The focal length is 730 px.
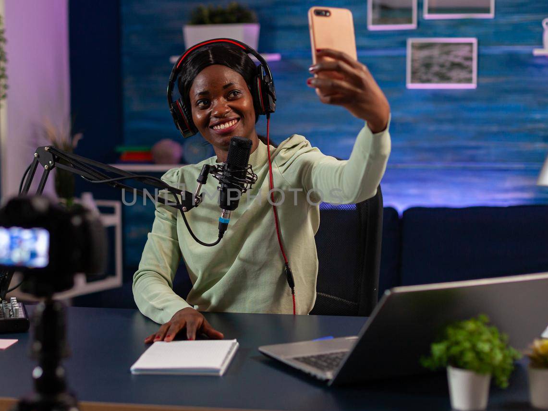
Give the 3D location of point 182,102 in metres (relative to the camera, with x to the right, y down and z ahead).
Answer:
(-0.22, -0.25, 1.74)

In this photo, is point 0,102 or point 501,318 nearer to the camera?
point 501,318

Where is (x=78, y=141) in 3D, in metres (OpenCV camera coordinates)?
(-1.16, -0.38, 4.25)

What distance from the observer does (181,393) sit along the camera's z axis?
104cm

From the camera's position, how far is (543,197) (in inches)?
150

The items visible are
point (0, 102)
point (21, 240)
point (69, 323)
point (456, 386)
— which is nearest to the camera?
point (21, 240)

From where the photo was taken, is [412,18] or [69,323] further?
[412,18]

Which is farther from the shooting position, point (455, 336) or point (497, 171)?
point (497, 171)

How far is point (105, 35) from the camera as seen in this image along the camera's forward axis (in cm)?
420

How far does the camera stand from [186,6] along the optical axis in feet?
13.2

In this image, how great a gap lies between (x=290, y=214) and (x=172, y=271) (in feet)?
1.02

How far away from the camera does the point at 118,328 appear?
4.65 ft

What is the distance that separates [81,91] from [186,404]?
3577mm

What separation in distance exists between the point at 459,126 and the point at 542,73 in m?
0.48

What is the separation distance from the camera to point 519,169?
12.5ft

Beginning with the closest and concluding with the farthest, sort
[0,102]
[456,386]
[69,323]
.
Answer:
1. [456,386]
2. [69,323]
3. [0,102]

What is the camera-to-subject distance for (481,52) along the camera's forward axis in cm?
378

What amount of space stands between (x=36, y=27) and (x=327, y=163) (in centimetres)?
294

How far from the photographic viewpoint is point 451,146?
3853mm

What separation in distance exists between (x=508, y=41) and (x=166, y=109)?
186cm

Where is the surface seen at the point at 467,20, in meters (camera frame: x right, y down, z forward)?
(0.98, -0.94, 3.77)

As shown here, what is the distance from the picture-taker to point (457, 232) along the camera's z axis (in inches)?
128

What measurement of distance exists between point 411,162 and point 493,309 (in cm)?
288
